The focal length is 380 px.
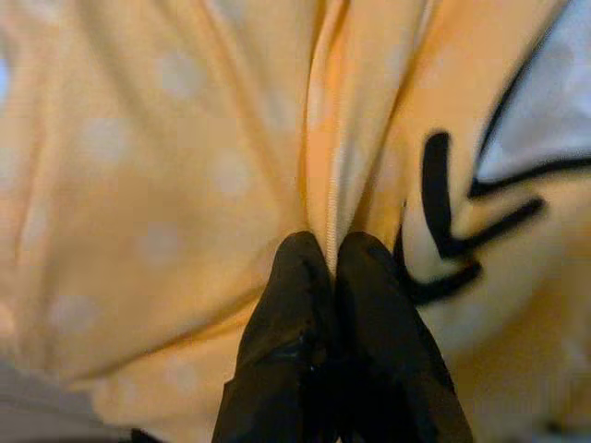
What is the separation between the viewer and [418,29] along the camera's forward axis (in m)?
0.09

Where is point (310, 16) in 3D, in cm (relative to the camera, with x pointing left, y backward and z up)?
(-0.4, -9.3, 5.0)

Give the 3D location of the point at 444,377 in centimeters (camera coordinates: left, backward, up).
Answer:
(-2.5, -6.1, -2.6)

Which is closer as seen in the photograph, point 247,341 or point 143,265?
point 247,341

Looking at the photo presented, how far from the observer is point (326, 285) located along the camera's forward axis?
0.07 metres

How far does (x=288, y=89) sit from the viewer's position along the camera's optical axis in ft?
0.32

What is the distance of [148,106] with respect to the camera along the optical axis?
3.73 inches

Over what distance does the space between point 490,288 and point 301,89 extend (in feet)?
0.23

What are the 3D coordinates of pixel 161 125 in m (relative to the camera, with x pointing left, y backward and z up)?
(0.035, -0.096, 0.024)

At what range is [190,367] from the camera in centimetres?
10.7

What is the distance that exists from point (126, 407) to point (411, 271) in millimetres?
97

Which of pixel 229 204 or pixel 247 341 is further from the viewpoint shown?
pixel 229 204

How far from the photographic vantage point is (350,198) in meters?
0.09

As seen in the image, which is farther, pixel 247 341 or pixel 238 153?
pixel 238 153

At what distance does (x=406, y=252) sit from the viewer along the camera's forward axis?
3.72 inches

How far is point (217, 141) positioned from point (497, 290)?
0.08m

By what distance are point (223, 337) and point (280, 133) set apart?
58mm

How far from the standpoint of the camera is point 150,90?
3.73 inches

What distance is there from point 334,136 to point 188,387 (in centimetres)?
8.2

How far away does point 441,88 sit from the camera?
91mm

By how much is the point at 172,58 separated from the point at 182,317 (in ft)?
0.23
